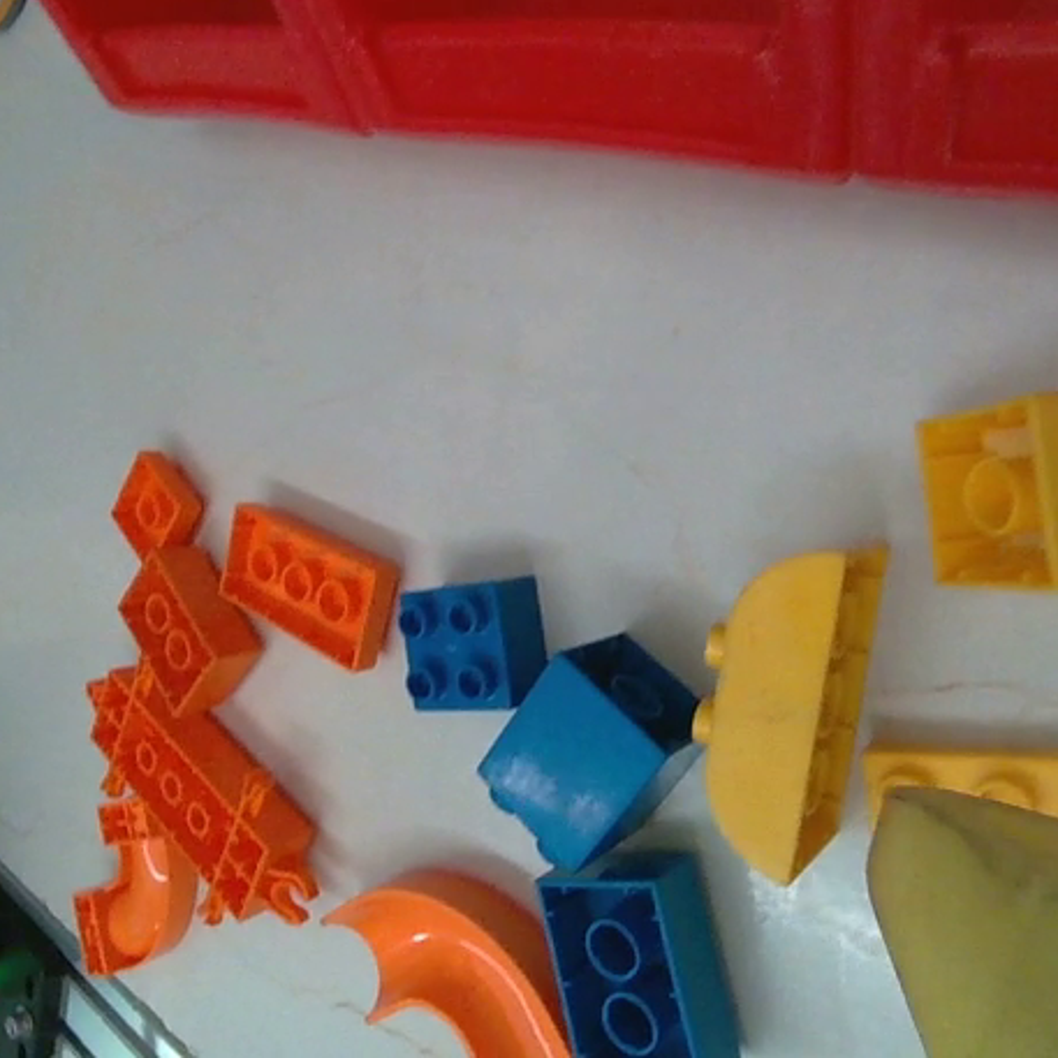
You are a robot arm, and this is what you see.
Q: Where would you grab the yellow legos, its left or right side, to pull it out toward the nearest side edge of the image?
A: right
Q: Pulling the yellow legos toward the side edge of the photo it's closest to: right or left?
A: right
